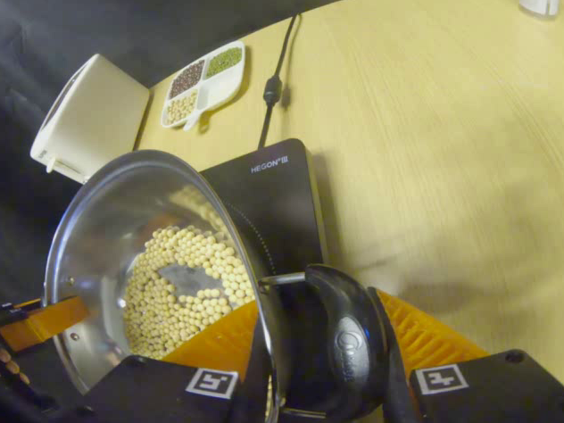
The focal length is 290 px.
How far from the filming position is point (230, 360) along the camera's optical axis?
0.295 feet

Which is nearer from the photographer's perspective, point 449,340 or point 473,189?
point 449,340

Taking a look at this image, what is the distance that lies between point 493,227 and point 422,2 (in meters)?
0.375

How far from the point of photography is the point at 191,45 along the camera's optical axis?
0.449m

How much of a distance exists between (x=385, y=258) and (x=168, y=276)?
192 millimetres

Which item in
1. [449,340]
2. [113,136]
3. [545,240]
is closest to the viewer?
[449,340]

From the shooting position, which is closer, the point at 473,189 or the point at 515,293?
the point at 515,293

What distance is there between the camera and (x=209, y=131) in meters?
0.350

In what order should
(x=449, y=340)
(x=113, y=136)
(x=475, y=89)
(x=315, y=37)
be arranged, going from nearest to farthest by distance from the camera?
(x=449, y=340) → (x=475, y=89) → (x=315, y=37) → (x=113, y=136)

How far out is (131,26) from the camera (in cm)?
37.2

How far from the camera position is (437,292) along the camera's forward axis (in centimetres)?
17.3

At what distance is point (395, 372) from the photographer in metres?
0.075

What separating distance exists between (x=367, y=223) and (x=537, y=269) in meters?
0.142

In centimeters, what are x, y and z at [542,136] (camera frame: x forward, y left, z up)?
(15.8, -21.9, 6.6)

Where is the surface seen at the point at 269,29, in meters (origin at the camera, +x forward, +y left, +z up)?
(0.394, 0.034, 0.346)

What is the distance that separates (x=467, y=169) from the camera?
18.9 cm

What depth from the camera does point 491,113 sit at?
18.8 cm

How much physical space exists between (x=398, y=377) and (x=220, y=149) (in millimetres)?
314

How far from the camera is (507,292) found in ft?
0.475

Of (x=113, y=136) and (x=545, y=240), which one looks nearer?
(x=545, y=240)

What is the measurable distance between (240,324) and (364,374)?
0.190ft

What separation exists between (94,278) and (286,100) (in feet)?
1.062

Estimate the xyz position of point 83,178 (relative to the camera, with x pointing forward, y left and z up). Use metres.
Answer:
(0.378, 0.325, 0.049)
